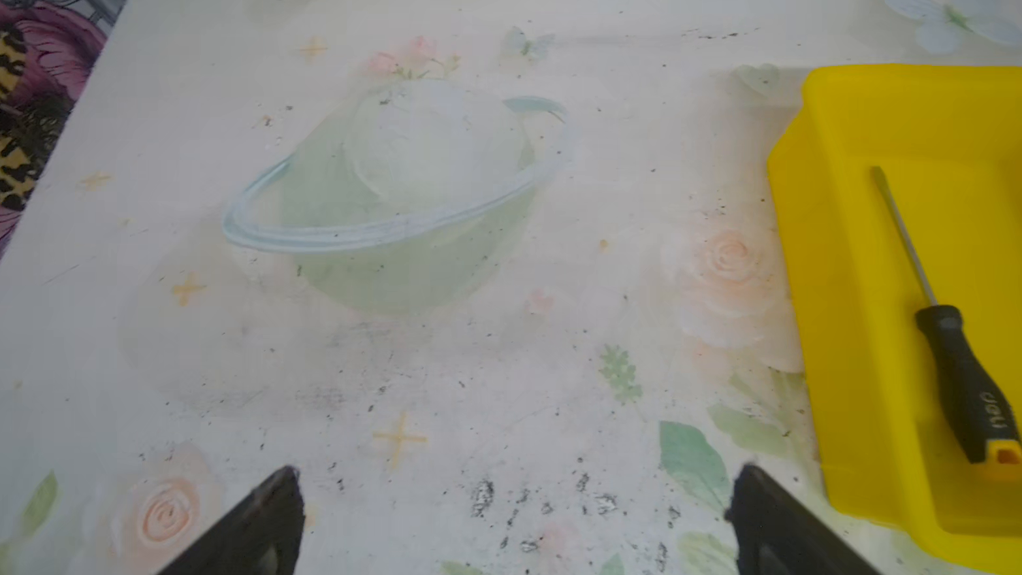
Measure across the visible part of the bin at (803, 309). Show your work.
Physical span ≈ 26.4 cm
Opposite edges: (964, 66), (964, 566)
Apparent span = 566 − 66 = 500 px
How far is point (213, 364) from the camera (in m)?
0.297
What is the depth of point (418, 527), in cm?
25.2
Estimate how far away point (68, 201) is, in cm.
35.9
